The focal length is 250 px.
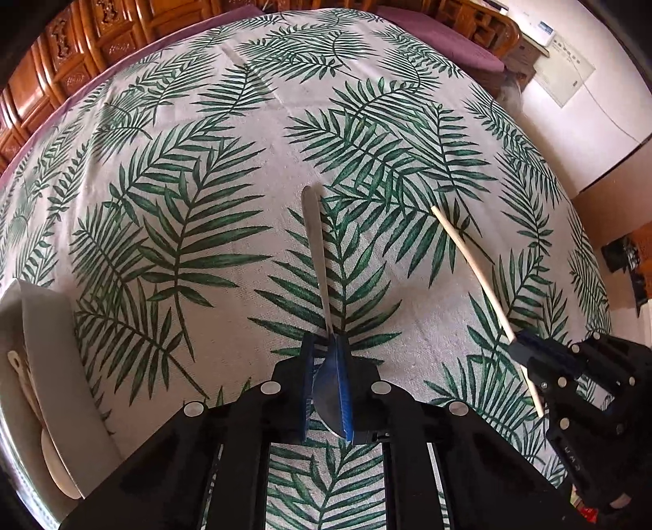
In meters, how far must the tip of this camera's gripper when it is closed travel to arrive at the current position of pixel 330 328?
0.008

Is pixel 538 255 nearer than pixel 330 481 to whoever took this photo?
No

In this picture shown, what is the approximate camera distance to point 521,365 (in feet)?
0.440

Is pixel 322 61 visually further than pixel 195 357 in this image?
Yes

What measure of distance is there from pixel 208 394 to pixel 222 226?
9.9cm

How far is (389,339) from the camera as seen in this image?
0.134 metres

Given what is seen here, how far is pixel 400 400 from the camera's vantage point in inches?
2.91

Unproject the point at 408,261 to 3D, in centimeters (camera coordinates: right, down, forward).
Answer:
(5.0, -1.0, 14.6)

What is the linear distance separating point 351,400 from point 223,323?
0.084m

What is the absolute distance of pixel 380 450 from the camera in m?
0.117

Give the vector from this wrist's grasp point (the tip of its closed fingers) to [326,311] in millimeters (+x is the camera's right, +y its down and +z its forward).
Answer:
(0, -17, 4)

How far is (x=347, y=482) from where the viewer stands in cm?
11.0

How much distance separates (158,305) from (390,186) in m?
0.168

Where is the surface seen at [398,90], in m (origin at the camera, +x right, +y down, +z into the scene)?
(0.073, -0.188, 0.193)

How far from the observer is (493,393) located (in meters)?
0.130

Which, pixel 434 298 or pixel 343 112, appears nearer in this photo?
pixel 434 298

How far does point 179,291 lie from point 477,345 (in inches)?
7.42

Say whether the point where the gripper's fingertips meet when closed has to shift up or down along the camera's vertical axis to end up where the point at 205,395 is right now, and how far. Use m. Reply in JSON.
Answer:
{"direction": "down", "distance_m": 0.030}

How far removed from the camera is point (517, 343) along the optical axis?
0.127m

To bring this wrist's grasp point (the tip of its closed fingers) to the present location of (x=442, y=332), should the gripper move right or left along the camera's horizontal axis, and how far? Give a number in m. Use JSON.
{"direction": "right", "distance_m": 0.071}

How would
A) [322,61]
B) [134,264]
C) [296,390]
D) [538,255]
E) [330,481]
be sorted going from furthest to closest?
[322,61] > [538,255] > [134,264] > [330,481] > [296,390]

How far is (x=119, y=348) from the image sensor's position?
116 mm

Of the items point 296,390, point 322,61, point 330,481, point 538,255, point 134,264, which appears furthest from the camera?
point 322,61

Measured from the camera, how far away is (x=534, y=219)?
0.171 metres

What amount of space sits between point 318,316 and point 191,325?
73 mm

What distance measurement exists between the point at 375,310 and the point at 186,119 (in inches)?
8.61

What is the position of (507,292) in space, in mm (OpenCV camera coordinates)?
(134, 11, 149)
